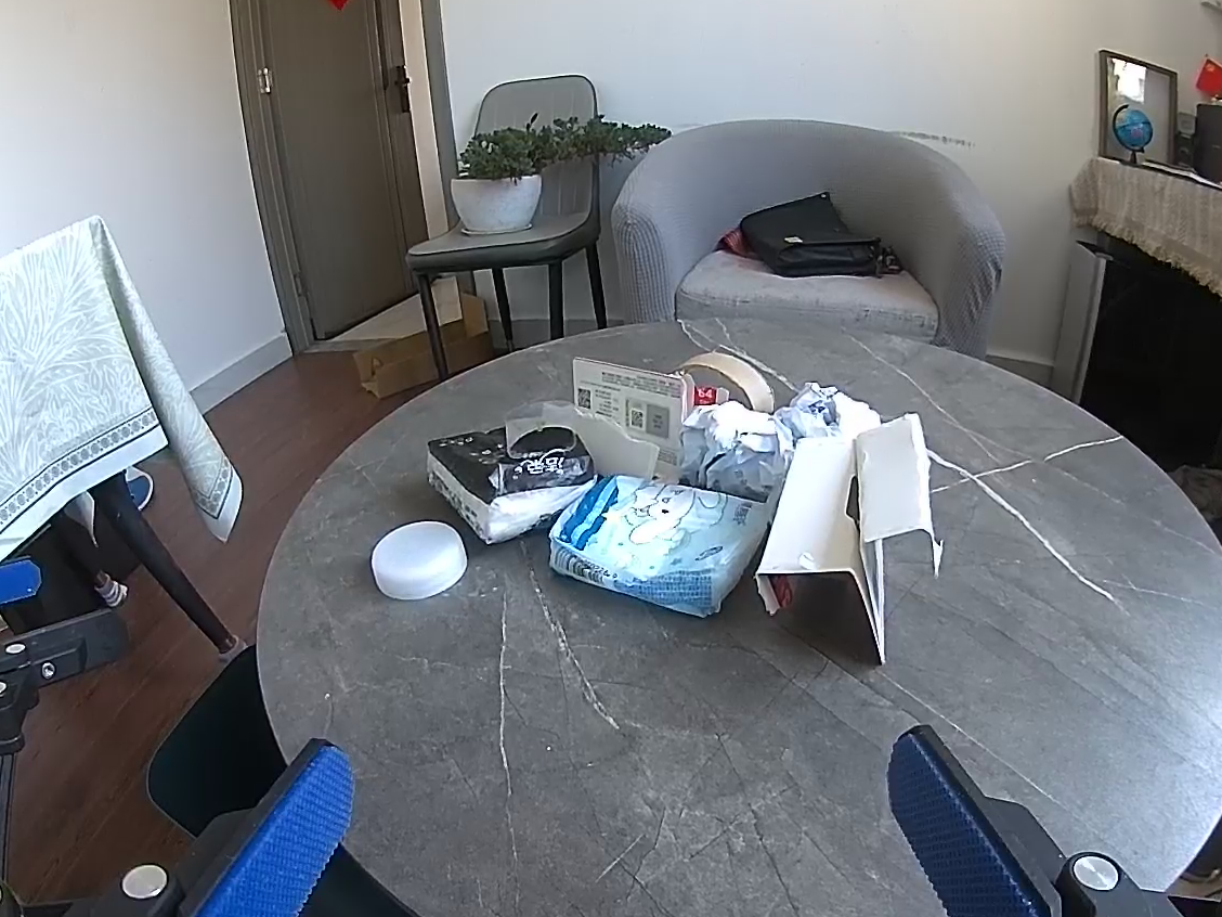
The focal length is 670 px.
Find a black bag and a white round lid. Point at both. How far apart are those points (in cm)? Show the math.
Black bag: pixel (804, 236), depth ≈ 123.8 cm
White round lid: pixel (418, 559), depth ≈ 25.8 cm
Offset in the image plane ≈ 79.3 cm
Depth offset = 123.8 − 25.8 = 98.0 cm
Total distance = √(offset in the image plane² + depth offset²) = √(79.3² + 98.0²) = 126.1 cm
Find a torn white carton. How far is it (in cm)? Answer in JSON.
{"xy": [816, 534], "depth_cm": 20.8}
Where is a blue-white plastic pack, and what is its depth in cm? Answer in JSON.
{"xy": [665, 544], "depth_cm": 25.3}
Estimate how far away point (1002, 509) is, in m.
0.276
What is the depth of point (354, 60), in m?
2.035
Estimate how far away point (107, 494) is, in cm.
66.5
